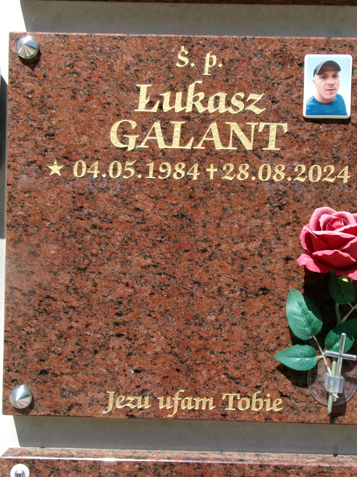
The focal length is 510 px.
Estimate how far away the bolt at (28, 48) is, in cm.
65.8
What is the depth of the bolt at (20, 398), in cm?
66.2
